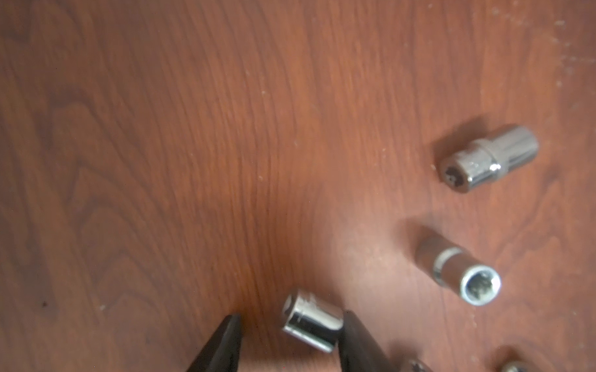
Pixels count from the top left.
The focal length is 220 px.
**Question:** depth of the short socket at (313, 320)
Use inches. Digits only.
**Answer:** 3.4

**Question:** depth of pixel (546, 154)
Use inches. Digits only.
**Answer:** 3.8

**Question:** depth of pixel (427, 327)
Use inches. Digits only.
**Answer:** 4.0

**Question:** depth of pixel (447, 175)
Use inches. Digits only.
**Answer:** 3.5

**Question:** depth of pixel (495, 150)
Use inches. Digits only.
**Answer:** 3.2

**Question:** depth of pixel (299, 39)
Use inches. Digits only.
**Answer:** 3.3

